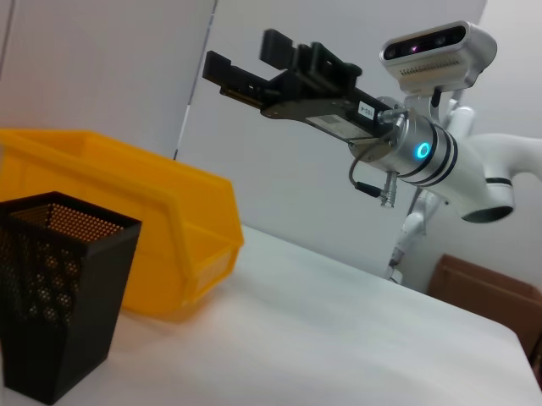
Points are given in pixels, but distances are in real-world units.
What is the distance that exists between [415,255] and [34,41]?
2.65 m

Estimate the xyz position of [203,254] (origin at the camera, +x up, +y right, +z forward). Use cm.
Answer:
(-5.3, -6.6, 55.5)

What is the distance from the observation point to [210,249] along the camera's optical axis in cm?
55.4

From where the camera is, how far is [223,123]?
87.1 cm

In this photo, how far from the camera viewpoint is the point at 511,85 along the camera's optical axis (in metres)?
2.56

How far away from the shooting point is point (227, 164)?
87.9 centimetres

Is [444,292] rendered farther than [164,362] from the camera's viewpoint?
Yes

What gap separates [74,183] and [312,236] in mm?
476

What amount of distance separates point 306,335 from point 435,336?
19.7 centimetres

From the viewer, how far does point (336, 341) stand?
1.747 ft

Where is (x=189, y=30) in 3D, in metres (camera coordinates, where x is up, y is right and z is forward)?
(0.271, -0.118, 0.804)

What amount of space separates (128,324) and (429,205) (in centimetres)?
190.3

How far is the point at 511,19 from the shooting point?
252.1 centimetres

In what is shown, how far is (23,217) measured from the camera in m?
0.35

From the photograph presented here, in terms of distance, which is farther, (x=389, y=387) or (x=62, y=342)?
(x=389, y=387)

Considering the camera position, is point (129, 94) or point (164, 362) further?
point (129, 94)

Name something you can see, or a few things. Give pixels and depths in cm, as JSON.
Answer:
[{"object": "trash can", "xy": [128, 245], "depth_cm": 35.2}, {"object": "pen holder", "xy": [59, 296], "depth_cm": 30.7}]

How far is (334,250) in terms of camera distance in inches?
33.34
